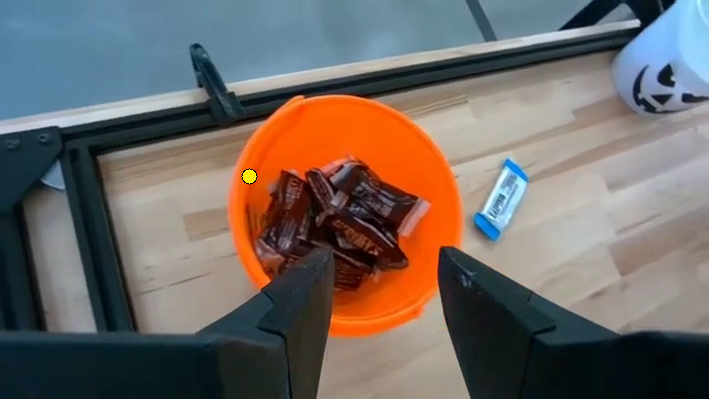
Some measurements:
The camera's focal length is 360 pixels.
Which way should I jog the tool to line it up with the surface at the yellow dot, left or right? left
